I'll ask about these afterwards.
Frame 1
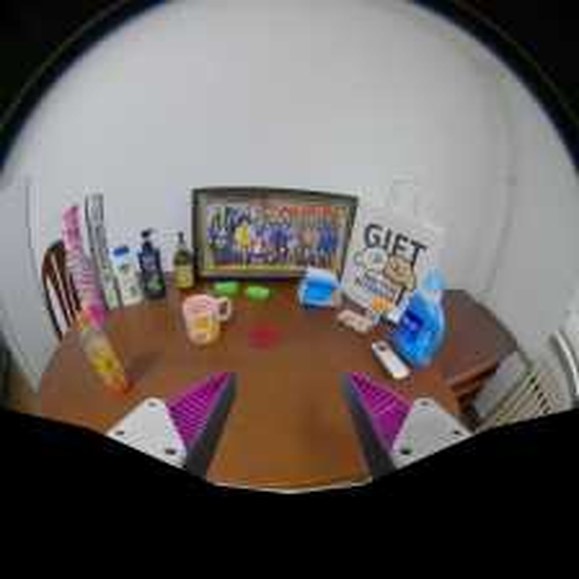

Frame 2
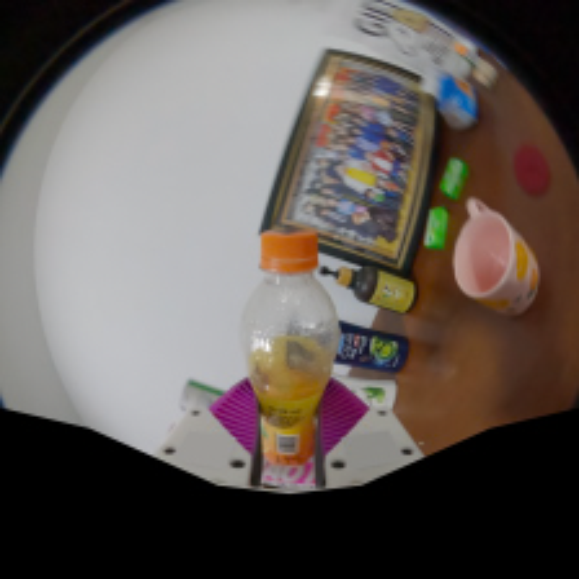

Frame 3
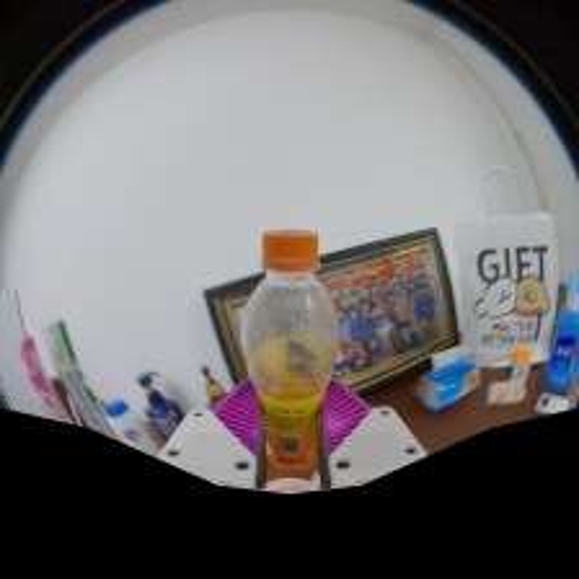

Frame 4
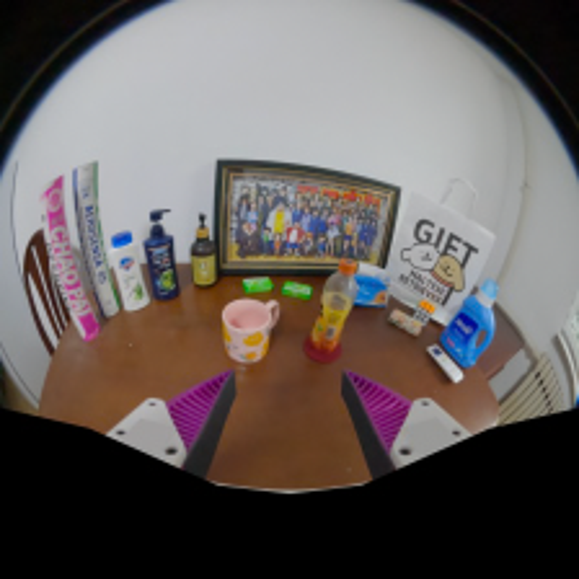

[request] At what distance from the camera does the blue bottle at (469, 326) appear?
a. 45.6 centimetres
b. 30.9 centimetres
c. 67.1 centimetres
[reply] a
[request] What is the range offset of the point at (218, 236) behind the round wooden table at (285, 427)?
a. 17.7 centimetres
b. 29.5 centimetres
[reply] b
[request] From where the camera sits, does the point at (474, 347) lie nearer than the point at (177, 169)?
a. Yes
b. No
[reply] a
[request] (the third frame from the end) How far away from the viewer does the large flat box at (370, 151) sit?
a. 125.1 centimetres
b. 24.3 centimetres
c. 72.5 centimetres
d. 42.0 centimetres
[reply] d
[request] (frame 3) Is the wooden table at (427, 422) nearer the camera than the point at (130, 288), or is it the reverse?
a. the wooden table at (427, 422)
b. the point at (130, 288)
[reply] a
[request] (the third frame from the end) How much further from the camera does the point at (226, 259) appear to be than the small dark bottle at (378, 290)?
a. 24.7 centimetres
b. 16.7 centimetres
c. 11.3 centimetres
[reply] b
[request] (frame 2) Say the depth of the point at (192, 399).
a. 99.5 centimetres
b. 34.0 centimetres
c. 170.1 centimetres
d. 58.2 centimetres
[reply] b
